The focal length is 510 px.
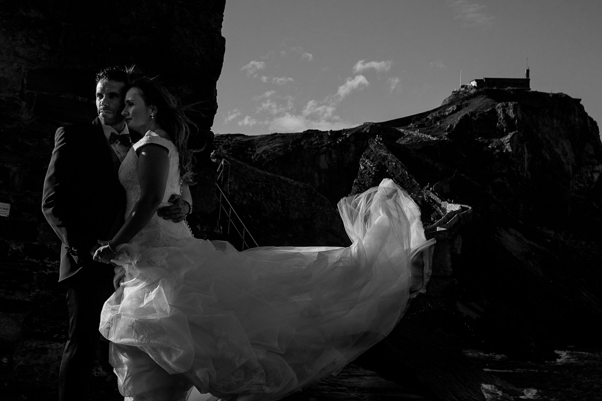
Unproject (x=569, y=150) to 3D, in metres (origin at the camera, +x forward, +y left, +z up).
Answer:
(39.52, -21.32, 3.93)

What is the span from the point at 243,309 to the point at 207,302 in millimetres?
195

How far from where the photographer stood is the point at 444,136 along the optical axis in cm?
2899

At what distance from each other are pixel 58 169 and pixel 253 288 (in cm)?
118

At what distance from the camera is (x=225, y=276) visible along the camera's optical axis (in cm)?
269

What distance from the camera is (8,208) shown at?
4.04 meters

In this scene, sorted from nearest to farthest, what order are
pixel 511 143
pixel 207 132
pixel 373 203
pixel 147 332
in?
pixel 147 332 → pixel 373 203 → pixel 207 132 → pixel 511 143

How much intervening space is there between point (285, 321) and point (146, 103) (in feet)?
4.53

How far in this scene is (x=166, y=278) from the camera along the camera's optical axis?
249cm

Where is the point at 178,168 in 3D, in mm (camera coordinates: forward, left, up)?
(2796, 658, 172)

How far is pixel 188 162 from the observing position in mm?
2936

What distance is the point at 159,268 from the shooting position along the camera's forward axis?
8.29 ft

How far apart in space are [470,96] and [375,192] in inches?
1564

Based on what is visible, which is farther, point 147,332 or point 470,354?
point 470,354

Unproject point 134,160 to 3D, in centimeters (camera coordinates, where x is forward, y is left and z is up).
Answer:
(270, 85, 21)

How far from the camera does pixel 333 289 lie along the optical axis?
9.35ft

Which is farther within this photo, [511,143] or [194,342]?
[511,143]

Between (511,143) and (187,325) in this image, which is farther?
(511,143)

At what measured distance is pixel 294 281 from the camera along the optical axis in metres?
2.83

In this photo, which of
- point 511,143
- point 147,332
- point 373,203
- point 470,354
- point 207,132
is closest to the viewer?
point 147,332

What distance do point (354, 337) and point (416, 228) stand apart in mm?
739

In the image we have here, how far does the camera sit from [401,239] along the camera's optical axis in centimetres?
302

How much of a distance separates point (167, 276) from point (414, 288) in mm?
1404
